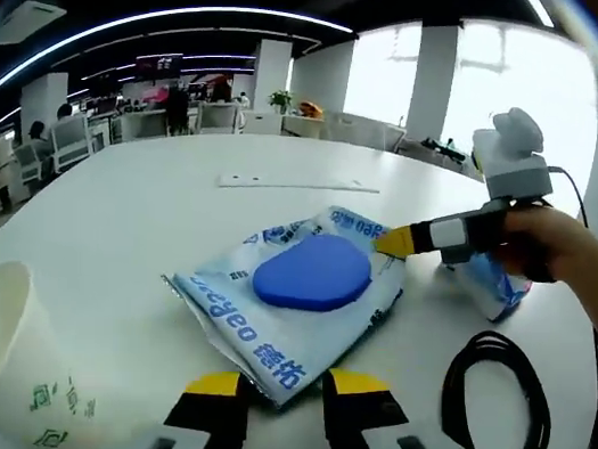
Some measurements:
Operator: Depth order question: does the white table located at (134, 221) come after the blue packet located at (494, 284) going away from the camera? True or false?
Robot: True.
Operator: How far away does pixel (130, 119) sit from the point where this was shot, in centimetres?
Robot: 205.1
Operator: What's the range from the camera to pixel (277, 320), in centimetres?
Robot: 13.3
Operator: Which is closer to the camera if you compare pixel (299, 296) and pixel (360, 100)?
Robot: pixel (299, 296)
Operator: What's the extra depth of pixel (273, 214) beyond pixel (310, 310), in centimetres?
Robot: 14.6
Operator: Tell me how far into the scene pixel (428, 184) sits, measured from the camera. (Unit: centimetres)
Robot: 68.8
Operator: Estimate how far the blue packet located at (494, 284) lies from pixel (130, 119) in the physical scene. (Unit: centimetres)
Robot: 309.4
